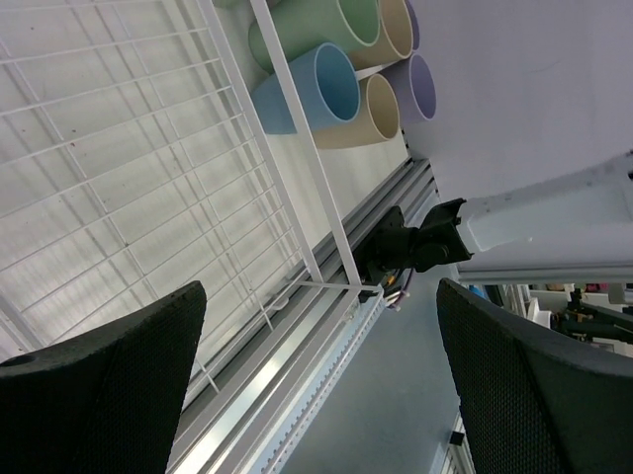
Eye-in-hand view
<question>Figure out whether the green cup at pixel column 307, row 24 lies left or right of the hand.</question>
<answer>Left.</answer>
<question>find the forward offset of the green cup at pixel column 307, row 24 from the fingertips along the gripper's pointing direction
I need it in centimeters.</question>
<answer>~32.2cm.</answer>
